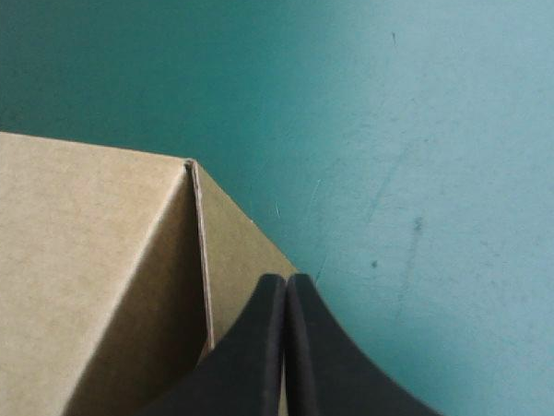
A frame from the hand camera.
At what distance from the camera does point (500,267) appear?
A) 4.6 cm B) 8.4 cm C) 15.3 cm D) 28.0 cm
D) 28.0 cm

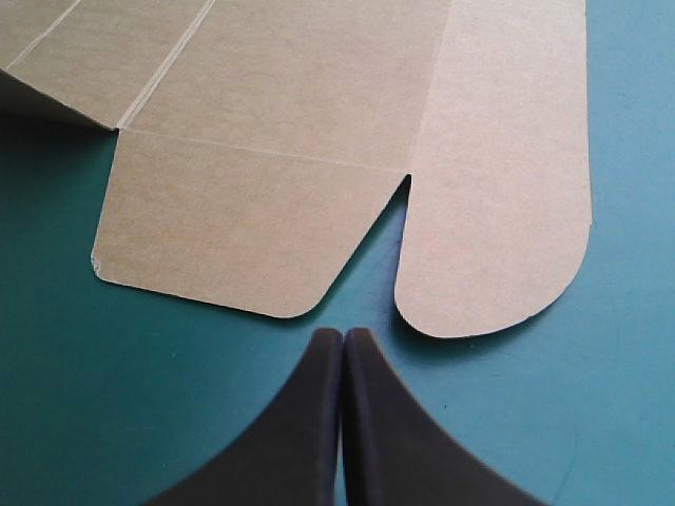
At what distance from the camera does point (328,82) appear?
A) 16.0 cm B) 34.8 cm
B) 34.8 cm

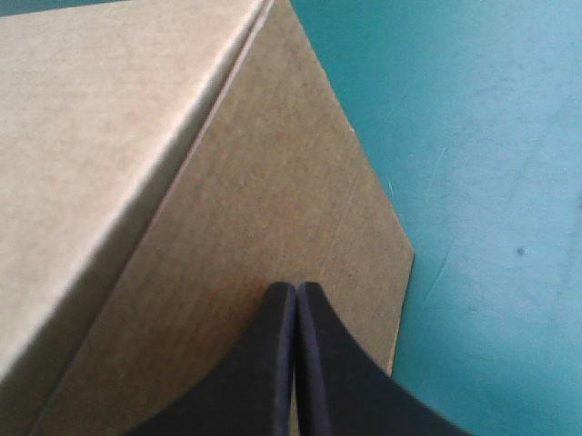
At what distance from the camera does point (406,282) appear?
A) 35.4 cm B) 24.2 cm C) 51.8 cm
B) 24.2 cm

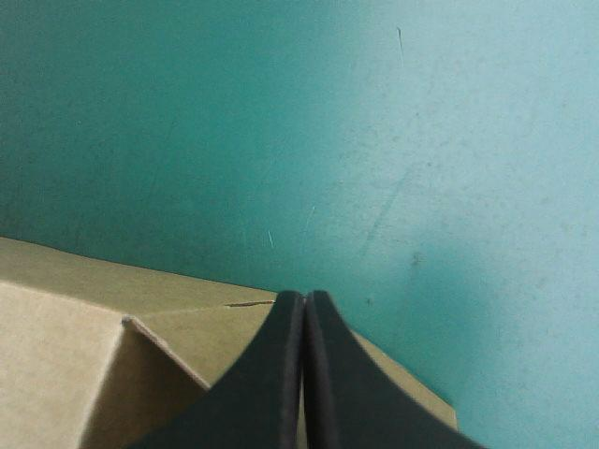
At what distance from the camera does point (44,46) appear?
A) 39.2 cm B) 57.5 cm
A) 39.2 cm

